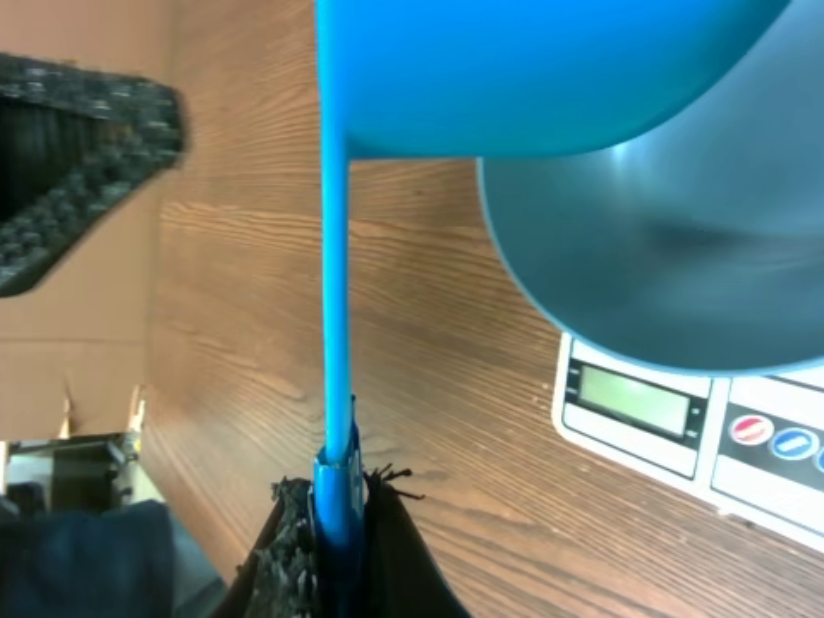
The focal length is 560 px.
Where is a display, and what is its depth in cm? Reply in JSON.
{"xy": [630, 397], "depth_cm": 26.2}
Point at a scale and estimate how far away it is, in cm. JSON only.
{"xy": [780, 445], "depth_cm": 21.6}
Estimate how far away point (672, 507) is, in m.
0.264
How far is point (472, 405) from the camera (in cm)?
36.1
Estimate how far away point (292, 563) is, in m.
0.064
